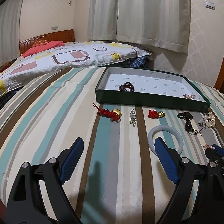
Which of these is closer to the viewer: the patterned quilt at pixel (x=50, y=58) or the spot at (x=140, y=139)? spot at (x=140, y=139)
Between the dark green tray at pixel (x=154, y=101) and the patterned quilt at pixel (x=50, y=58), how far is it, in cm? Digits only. 70.0
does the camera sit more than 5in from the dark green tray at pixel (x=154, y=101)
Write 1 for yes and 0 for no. 1
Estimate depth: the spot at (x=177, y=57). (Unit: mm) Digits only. 755
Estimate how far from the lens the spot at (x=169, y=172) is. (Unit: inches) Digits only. 2.7
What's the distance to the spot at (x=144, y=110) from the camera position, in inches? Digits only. 9.2
